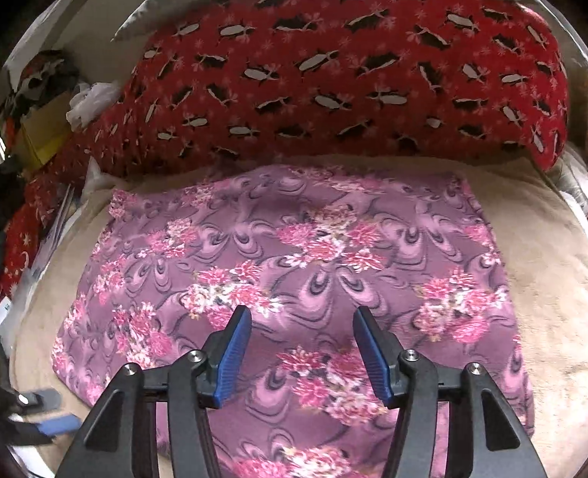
What's the z-distance of pixel (313, 48) from the camera in metres? Tell me briefly. -> Close to 0.227 m.
Estimate the distance from the camera to pixel (154, 353). Measure in metres. Tell me briefly. -> It's about 0.129 m away.
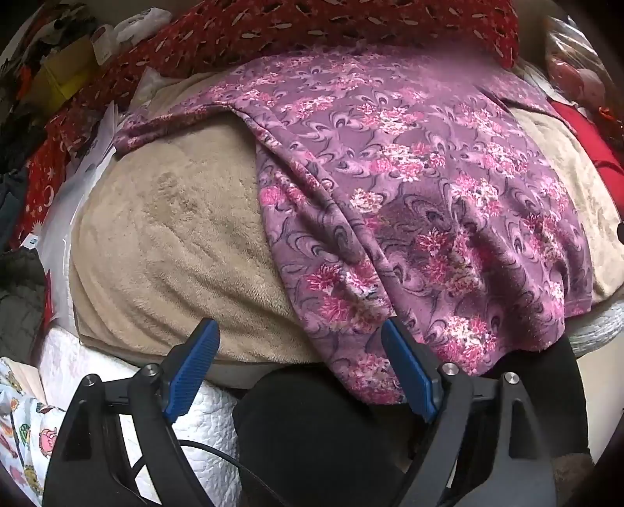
What's the z-distance of pixel (261, 316) from the camera in metres? Tell me briefly. -> Close to 0.180 m.
Estimate the distance from the camera to pixel (258, 244). Measure in metres. Tell me briefly. -> It's about 0.191 m away.
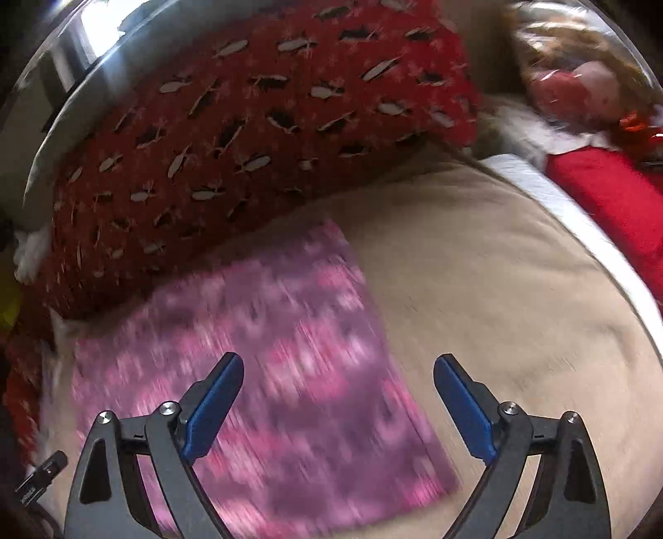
What's the z-distance of pixel (412, 357) from the camera in metres? Tell me briefly. -> Close to 0.158 m.
Estimate the distance from the camera to pixel (429, 156). Measure in metres. Tell me briefly. -> It's about 0.296 m away.
